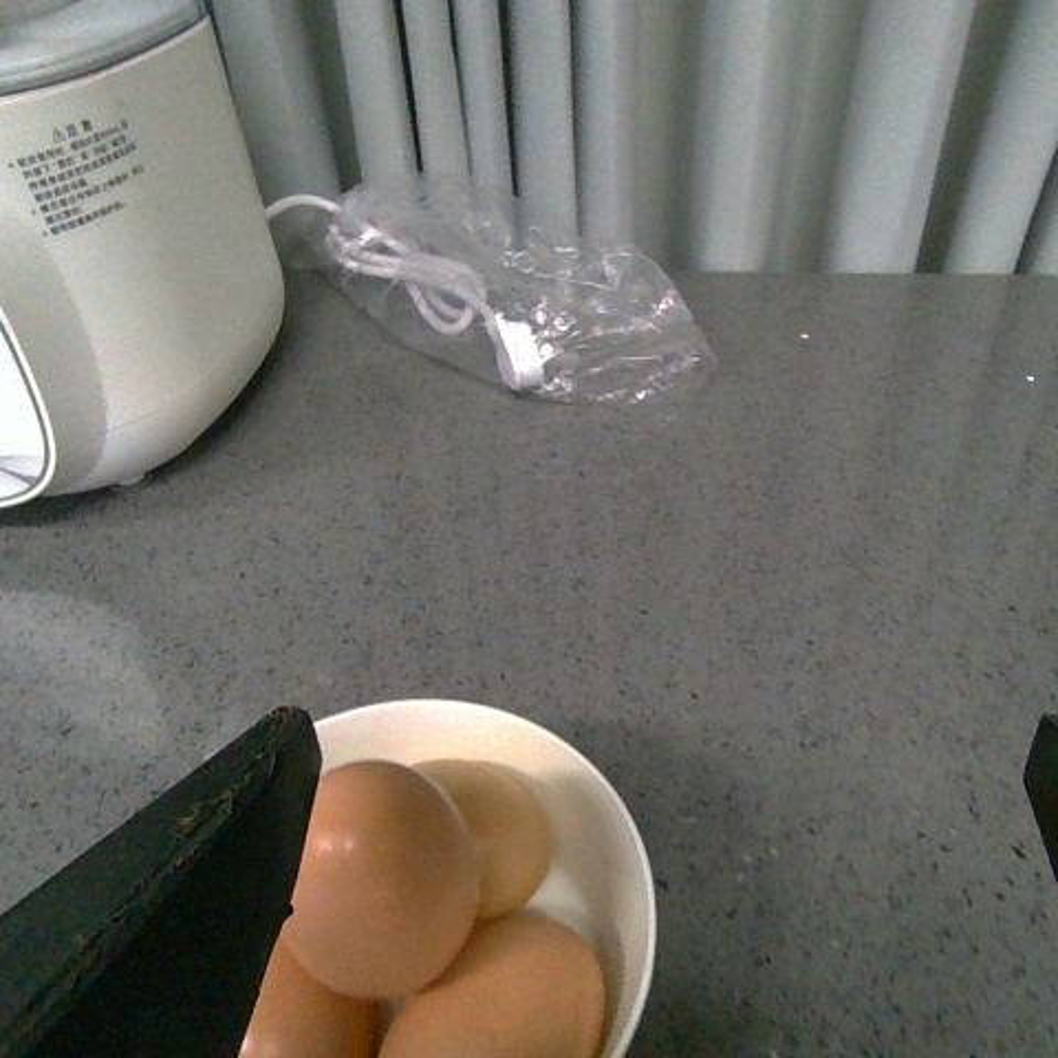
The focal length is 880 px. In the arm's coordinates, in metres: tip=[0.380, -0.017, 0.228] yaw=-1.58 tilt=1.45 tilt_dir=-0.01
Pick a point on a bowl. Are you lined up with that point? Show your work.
Bowl: pixel (598, 887)
Spot straight below the gripper: below the picture
Offset right in the picture ≈ -0.008 m
Offset up in the picture ≈ 0.055 m
Picture right, in the arm's axes = (cos(yaw), sin(yaw)) = (cos(-1.58), sin(-1.58)) = (-0.009, -1.000)
Picture up, in the arm's axes = (-sin(yaw), cos(yaw)) = (1.000, -0.009)
Move = offset right · picture right + offset up · picture up = -0.008 · (-0.009, -1.000) + 0.055 · (1.000, -0.009) = (0.055, 0.008) m
Target = tip + move = (0.380, -0.017) + (0.055, 0.008) = (0.435, -0.009) m
Distance to move = √(0.055² + 0.008²) = 0.056 m
Lined up (within 0.02 m)? 0.056 ≥ 0.02, so no
